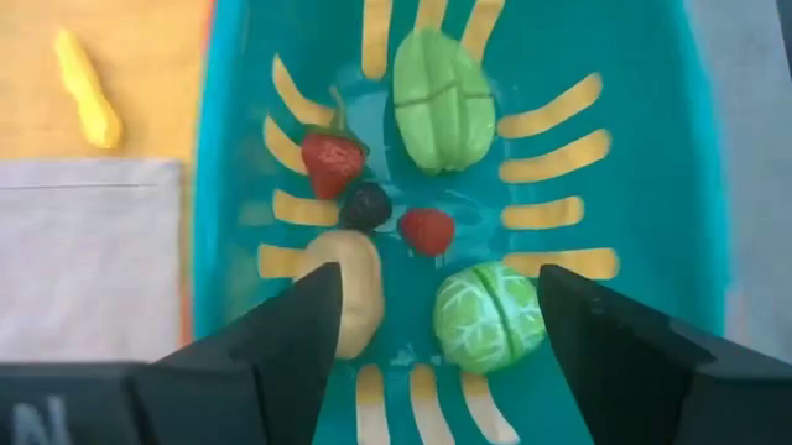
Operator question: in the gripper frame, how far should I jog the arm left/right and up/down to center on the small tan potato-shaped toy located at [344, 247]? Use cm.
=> 3.3 centimetres to the left, 2.0 centimetres down
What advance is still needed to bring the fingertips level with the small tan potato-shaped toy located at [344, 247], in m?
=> 0.071 metres
